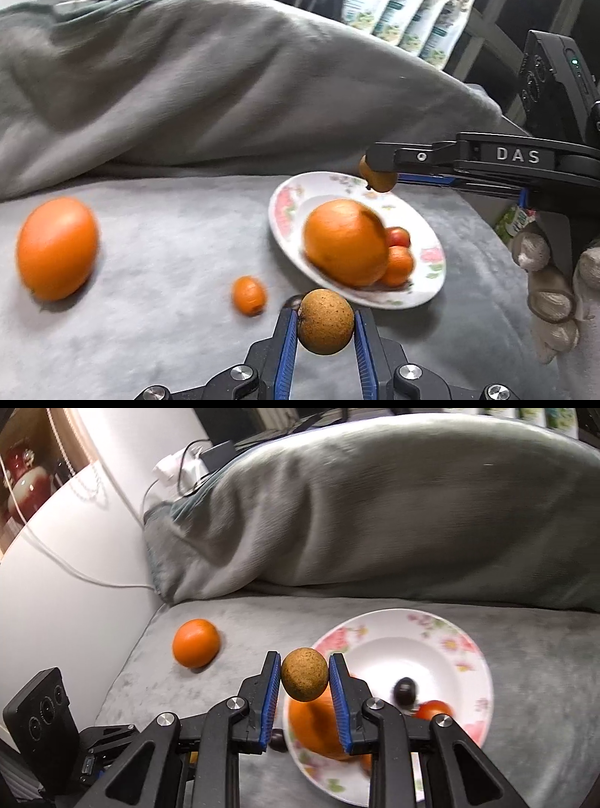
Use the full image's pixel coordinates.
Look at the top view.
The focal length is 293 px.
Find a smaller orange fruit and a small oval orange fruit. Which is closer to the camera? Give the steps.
Smaller orange fruit: pixel (399, 266), depth ~ 24.4 cm
Small oval orange fruit: pixel (249, 296), depth ~ 19.4 cm
Comparison: 19.4 < 24.4
Closer to the camera: small oval orange fruit
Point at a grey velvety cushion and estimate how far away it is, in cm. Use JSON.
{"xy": [117, 353], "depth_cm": 14.0}
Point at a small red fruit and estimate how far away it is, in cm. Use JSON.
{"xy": [399, 237], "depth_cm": 28.6}
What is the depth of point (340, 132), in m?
0.341
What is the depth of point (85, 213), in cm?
15.3
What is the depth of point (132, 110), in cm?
20.6
